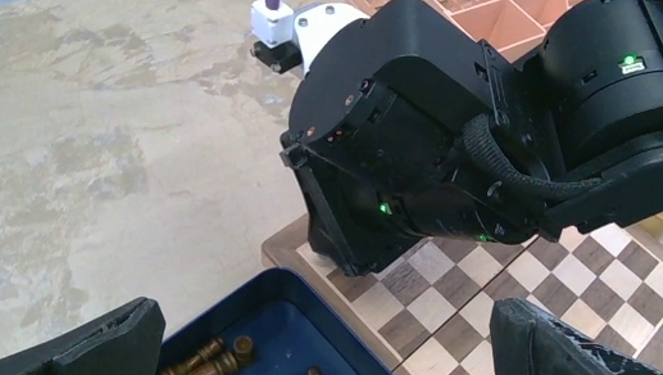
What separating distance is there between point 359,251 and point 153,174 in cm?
25.3

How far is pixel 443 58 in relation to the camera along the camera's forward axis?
7.70 inches

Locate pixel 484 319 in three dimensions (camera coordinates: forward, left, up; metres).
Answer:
(0.422, -0.120, -0.103)

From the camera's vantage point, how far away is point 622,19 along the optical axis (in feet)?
0.665

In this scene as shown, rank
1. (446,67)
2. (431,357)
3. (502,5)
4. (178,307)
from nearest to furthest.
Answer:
(446,67) < (431,357) < (178,307) < (502,5)

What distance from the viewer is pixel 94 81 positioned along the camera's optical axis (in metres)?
0.560

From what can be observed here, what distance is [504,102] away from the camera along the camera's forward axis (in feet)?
0.695

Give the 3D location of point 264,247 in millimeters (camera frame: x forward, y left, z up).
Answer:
(442, 53, -48)

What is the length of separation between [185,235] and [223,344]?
0.108 metres

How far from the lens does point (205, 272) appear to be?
450 millimetres

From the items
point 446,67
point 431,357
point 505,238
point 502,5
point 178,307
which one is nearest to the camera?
point 446,67

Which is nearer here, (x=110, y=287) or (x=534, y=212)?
(x=534, y=212)

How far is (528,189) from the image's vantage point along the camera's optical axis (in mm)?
207

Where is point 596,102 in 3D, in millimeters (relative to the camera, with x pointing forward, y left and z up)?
(193, -95, 30)

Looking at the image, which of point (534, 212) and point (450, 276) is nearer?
point (534, 212)

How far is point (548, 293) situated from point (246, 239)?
256 mm

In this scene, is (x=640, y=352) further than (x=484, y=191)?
Yes

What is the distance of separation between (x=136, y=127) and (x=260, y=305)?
220 mm

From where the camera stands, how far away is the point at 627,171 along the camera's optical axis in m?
0.185

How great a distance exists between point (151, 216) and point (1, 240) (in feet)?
0.375

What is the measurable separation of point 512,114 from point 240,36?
0.467 m

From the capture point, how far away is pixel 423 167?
0.222 meters

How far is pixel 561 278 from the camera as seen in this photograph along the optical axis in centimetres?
45.3
